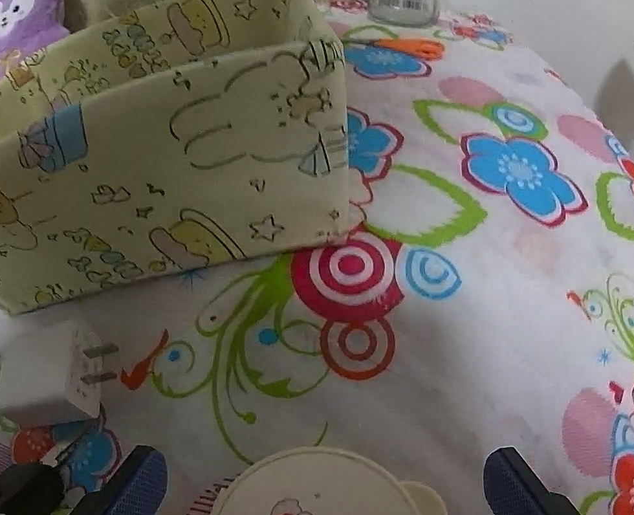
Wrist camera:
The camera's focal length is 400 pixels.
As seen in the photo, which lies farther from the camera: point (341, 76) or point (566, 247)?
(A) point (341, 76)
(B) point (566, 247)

B

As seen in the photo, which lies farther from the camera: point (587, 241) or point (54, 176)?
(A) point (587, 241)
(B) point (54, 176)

A

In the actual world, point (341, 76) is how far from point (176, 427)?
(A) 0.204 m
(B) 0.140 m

B

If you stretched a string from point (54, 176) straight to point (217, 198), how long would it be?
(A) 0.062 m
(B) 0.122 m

A

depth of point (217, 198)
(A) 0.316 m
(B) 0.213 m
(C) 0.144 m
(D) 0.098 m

C

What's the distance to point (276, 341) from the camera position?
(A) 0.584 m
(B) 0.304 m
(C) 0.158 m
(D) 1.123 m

C

